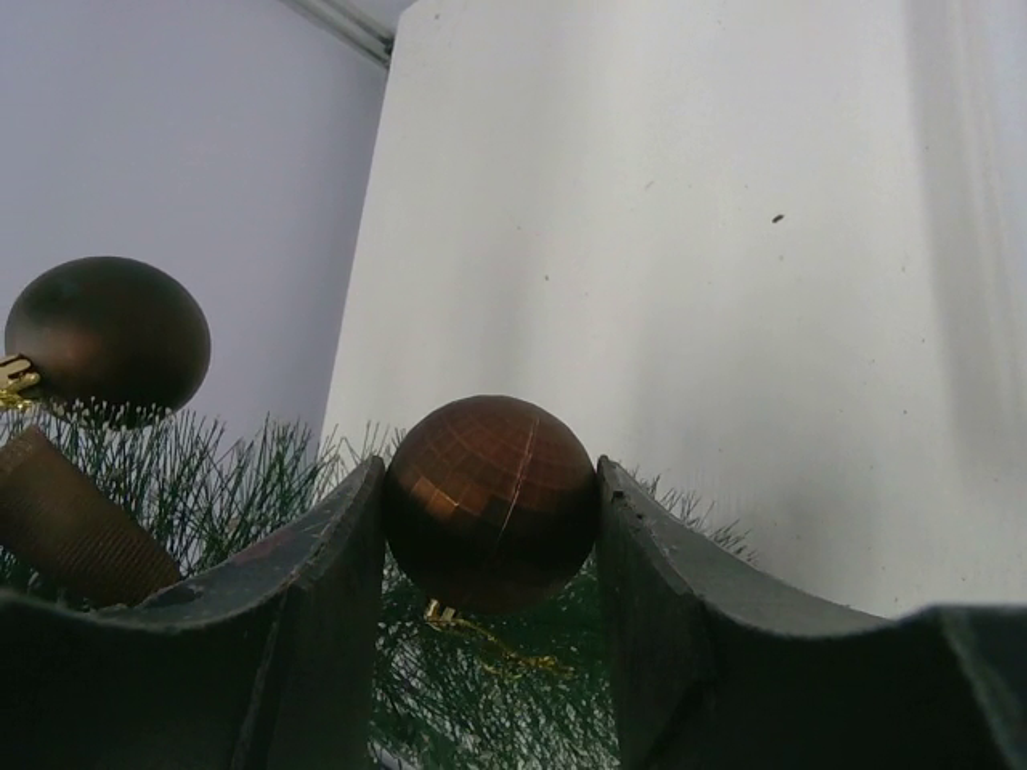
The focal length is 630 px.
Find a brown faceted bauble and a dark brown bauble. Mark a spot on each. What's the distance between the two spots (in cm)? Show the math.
Brown faceted bauble: pixel (491, 501), depth ≈ 12.2 cm
Dark brown bauble: pixel (106, 337), depth ≈ 14.3 cm
Gap across the image ≈ 9.5 cm
Depth gap = 14.3 - 12.2 = 2.1 cm
Distance = sqrt(gap across the image^2 + depth gap^2) = sqrt(9.5^2 + 2.1^2) = 9.7 cm
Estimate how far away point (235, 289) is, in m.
0.657
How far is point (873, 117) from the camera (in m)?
0.323
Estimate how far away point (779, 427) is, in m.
0.323
